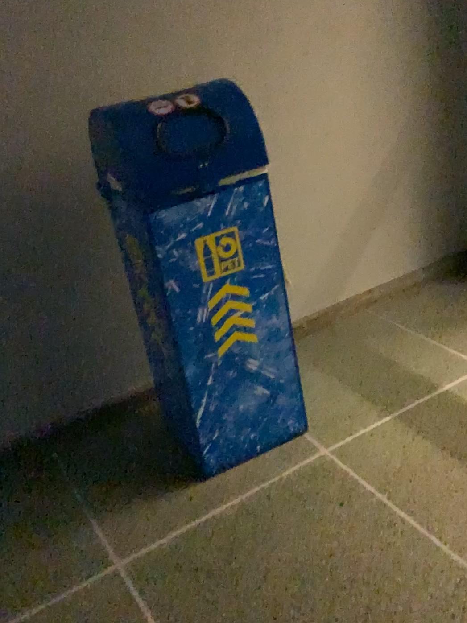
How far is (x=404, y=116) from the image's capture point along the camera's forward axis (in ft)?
9.11

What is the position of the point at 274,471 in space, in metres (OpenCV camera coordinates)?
(0.12, 0.47, 2.15)

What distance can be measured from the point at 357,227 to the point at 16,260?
4.35 ft

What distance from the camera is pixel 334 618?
165 cm

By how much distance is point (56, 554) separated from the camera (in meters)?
1.99

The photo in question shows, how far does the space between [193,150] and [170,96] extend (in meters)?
0.15

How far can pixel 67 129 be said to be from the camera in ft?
7.16

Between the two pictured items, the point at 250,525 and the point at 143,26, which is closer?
the point at 250,525

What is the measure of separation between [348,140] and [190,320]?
3.71 ft

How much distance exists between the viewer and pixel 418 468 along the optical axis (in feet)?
6.72

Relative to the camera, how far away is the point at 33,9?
2007 millimetres

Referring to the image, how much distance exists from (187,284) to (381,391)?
0.88 m

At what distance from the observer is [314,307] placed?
2850 millimetres

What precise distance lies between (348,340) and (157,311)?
1047 mm

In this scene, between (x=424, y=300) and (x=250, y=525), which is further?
(x=424, y=300)

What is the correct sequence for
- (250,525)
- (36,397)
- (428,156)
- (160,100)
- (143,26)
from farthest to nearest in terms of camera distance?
(428,156) > (36,397) > (143,26) > (250,525) > (160,100)

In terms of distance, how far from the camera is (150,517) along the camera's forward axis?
2063 mm

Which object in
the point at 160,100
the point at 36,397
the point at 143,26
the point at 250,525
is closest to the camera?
the point at 160,100

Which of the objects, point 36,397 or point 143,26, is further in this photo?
point 36,397

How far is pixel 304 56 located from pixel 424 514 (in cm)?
157

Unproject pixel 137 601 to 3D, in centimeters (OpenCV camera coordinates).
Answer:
(-23, 71, 180)

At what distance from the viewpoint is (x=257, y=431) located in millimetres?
2183

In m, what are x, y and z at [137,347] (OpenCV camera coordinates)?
(-0.34, 0.13, 2.56)
